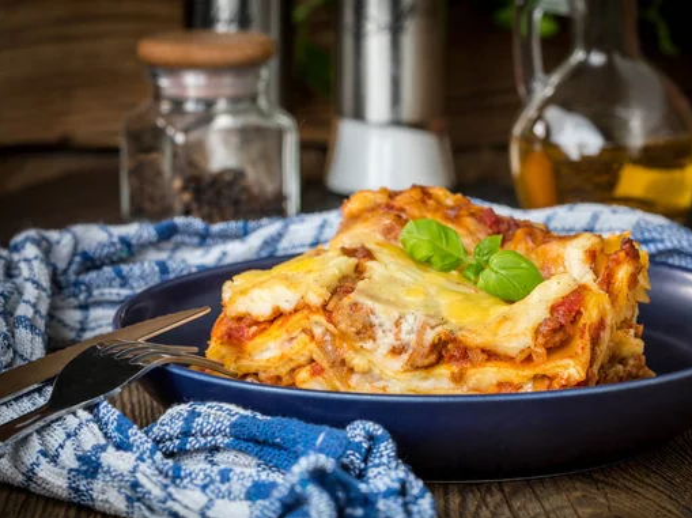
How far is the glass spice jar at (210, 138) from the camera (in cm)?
113.3
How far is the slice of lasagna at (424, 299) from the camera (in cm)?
86.9
